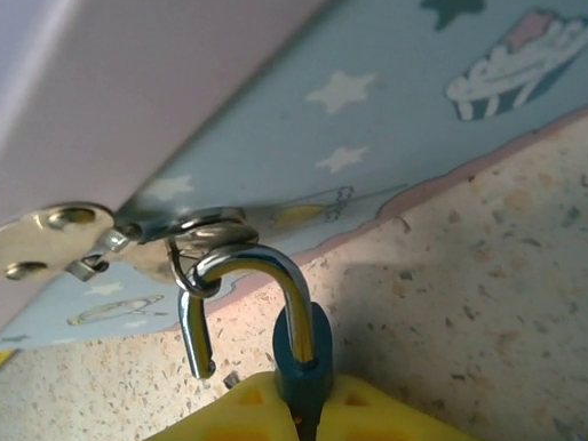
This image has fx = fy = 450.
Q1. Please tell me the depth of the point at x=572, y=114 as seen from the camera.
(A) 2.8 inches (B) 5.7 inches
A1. (A)

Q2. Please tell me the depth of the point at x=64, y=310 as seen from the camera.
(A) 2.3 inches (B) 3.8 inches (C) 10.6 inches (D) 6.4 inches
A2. (B)

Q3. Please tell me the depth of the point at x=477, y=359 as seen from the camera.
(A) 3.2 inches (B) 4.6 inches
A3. (A)

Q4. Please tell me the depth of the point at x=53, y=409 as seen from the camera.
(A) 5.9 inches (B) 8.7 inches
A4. (B)

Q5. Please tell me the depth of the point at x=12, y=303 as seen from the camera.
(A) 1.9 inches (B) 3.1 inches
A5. (B)

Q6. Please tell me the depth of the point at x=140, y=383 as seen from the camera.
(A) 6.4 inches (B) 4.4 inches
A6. (A)

